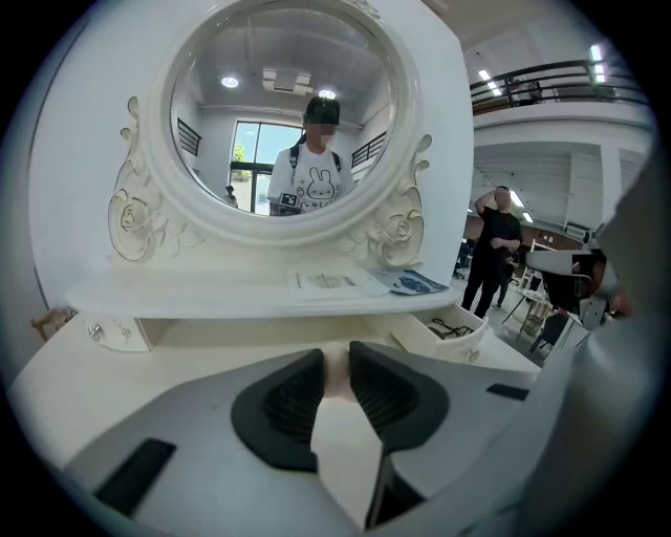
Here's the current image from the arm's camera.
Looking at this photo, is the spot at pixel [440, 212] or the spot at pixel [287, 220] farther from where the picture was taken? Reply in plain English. Looks like the spot at pixel [440, 212].
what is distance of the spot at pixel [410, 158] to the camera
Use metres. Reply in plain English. It's roughly 0.266 m from the lens.
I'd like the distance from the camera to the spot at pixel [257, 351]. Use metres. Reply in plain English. The depth is 0.205 m.
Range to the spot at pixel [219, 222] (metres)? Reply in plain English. Maybe 0.210 m.
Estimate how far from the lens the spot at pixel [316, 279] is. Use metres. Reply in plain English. Roughly 0.251 m.
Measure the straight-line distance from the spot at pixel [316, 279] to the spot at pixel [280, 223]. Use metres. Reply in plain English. Just about 0.106 m.
